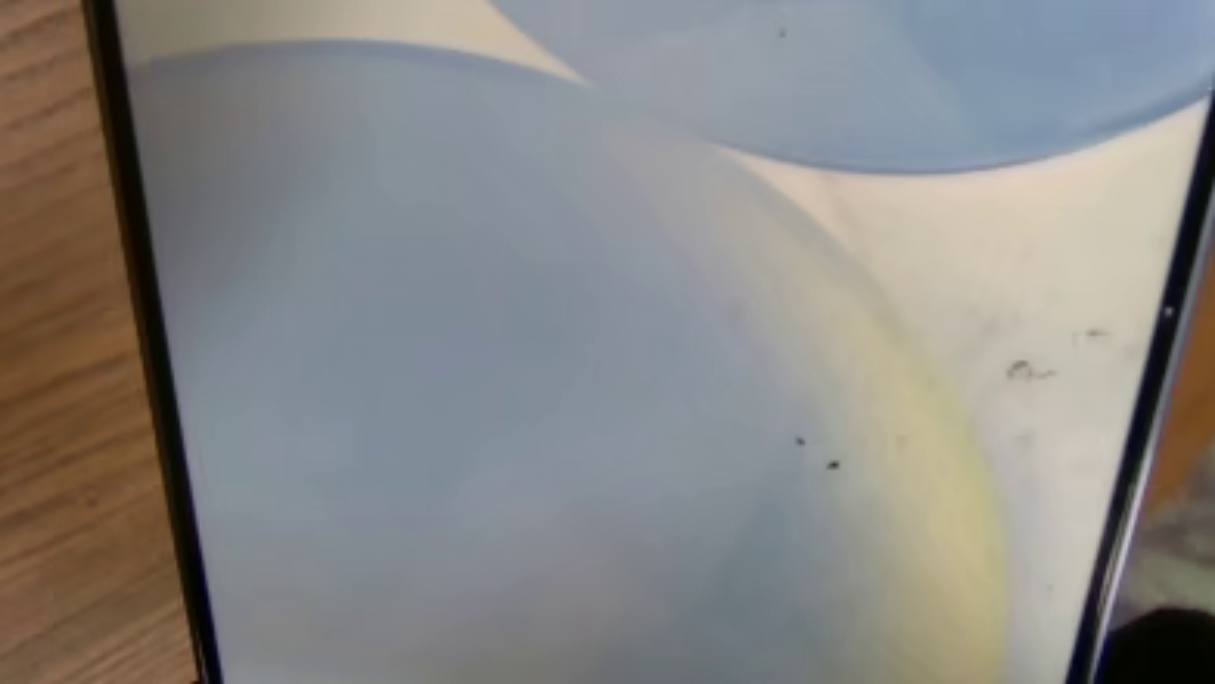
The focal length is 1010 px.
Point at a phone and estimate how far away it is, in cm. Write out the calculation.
Location: (672, 153)
Opposite edges: (153, 397), (1160, 397)
Size in the image = 1160 - 153 = 1007 px
Real size ≈ 7.5 cm
Depth = focal length × real size / size in the image = 1010 × 7.5 / 1007 = 7.5 cm
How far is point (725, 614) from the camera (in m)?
0.081
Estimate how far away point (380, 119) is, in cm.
6.7
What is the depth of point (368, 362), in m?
0.073
